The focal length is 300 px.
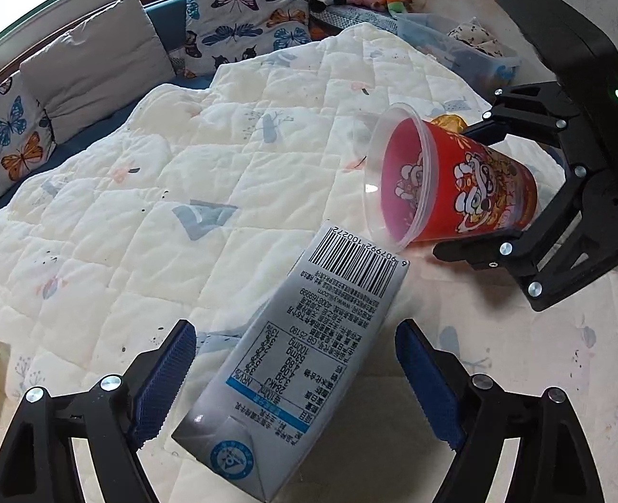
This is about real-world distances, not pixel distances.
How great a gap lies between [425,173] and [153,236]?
0.612 ft

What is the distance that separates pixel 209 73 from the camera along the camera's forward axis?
102.6 cm

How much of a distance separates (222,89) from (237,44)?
99.2cm

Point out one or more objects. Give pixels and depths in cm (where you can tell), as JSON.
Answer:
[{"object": "grey pillow", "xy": [98, 68], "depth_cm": 77.7}, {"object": "cup", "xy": [447, 188], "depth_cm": 13.7}, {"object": "cream quilt", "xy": [112, 216], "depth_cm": 20.8}, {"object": "clear storage bin", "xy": [461, 49]}, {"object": "grey-blue milk carton", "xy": [294, 365], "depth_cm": 9.4}]

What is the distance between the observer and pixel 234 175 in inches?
9.01

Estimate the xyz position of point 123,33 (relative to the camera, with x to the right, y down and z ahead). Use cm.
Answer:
(-73.2, -87.7, 75.9)

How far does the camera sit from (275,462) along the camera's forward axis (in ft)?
0.250

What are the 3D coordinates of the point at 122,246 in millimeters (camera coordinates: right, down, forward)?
(-143, -3, 193)

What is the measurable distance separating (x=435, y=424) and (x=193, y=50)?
1.400 m

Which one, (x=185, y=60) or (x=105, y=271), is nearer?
(x=105, y=271)

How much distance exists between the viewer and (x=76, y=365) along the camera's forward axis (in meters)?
0.145

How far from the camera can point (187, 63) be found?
39.98 inches

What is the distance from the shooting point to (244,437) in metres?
0.080

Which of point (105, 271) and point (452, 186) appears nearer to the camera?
point (452, 186)

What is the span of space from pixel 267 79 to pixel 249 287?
10.23 inches

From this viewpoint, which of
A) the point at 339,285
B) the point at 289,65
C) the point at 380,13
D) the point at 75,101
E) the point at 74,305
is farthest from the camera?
the point at 380,13

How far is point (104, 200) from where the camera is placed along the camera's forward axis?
0.715 feet

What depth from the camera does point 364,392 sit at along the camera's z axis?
0.145m
